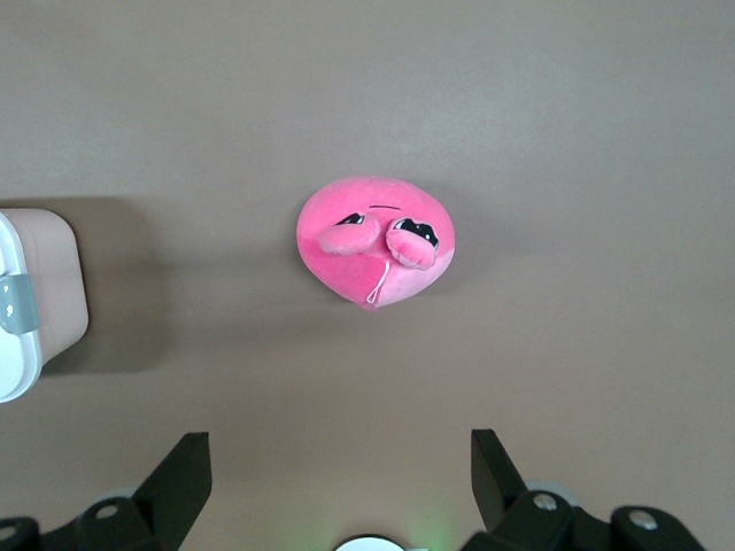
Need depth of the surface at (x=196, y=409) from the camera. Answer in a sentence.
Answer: The distance between the lens and the surface at (x=196, y=409) is 26 in.
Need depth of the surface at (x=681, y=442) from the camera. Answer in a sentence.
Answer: The distance between the lens and the surface at (x=681, y=442) is 26 in.
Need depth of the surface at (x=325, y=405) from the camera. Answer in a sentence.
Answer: The distance between the lens and the surface at (x=325, y=405) is 26 in.
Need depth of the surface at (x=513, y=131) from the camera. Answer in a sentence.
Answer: The distance between the lens and the surface at (x=513, y=131) is 23 in.
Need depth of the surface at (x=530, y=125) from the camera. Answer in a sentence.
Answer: The distance between the lens and the surface at (x=530, y=125) is 23 in.
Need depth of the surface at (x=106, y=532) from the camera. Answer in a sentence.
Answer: The distance between the lens and the surface at (x=106, y=532) is 4 in.
